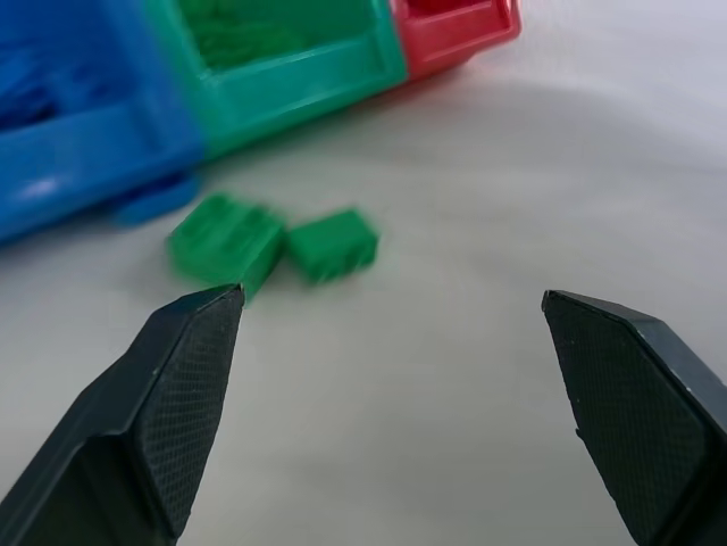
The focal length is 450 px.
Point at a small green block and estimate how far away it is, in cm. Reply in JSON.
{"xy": [332, 247], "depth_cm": 16.4}
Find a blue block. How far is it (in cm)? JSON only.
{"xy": [97, 124], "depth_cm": 14.8}
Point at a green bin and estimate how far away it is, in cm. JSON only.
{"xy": [329, 54], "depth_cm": 19.6}
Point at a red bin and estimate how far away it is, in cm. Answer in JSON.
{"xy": [443, 33], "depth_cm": 24.1}
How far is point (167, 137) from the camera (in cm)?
15.9
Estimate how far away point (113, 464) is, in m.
0.057
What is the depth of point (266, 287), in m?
0.167
